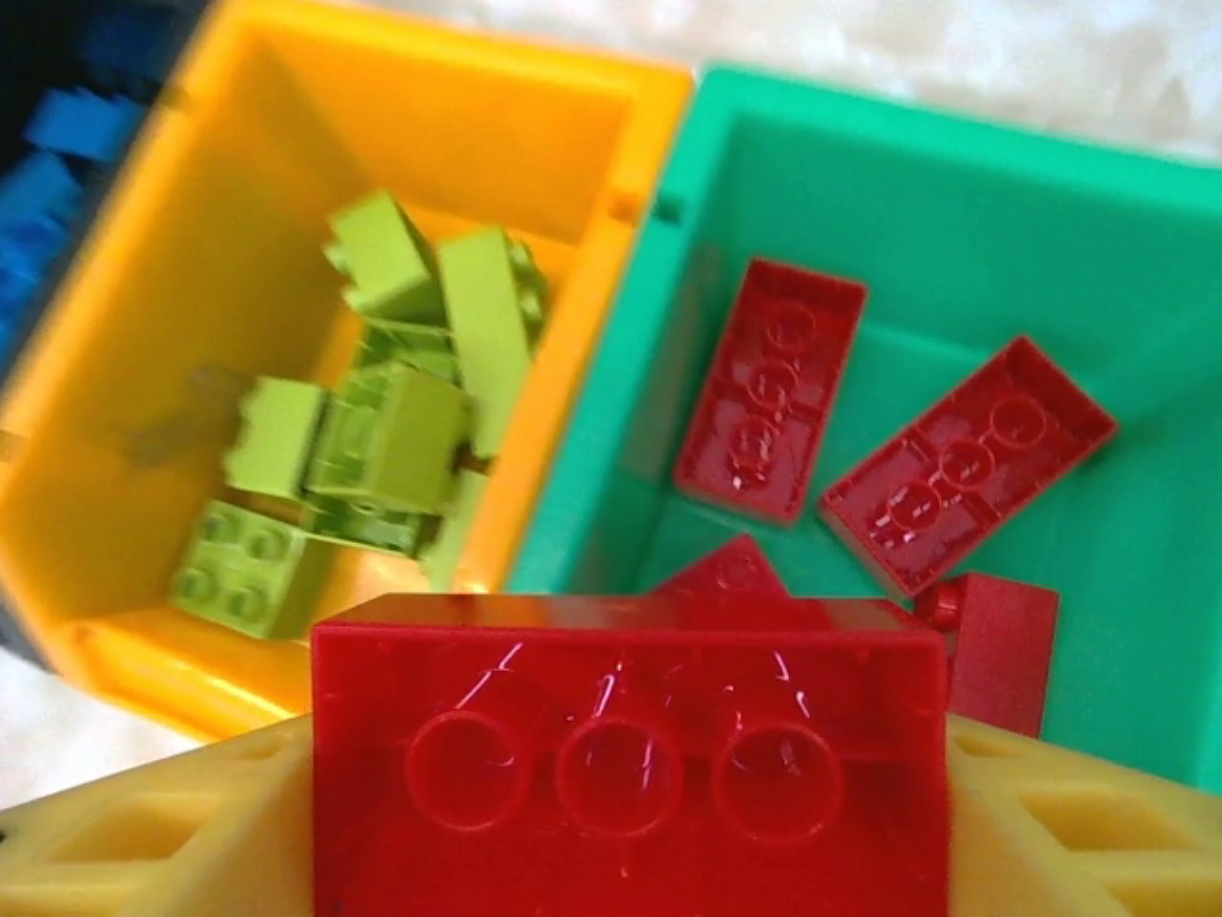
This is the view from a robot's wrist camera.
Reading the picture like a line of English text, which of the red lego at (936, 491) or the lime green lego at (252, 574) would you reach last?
the red lego
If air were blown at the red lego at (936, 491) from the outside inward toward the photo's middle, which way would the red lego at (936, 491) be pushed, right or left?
left
